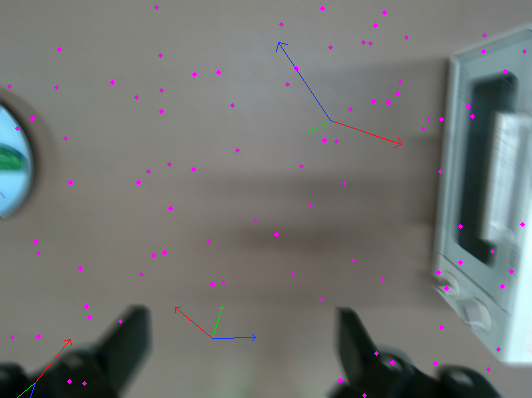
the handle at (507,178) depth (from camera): 32.2cm
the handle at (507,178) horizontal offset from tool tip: right 25.0cm
